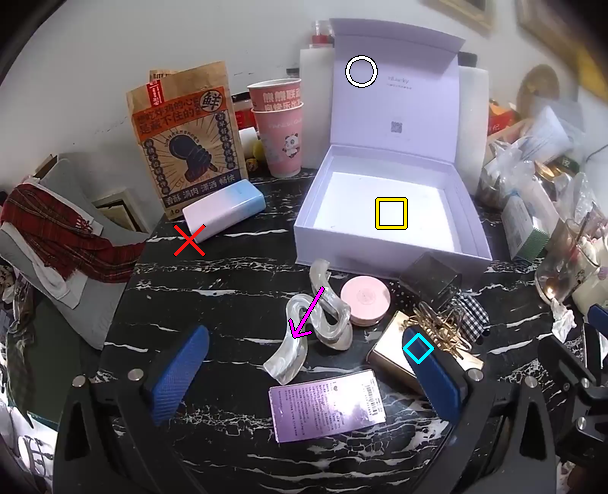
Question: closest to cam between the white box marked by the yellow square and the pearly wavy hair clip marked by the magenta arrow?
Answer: The pearly wavy hair clip, I think.

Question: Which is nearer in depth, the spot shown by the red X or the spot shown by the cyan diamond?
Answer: The spot shown by the cyan diamond is the nearer one.

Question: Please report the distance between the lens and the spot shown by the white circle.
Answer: The spot shown by the white circle sits about 29.4 cm away.

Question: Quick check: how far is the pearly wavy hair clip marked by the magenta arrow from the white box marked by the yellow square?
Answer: Roughly 23.6 cm.

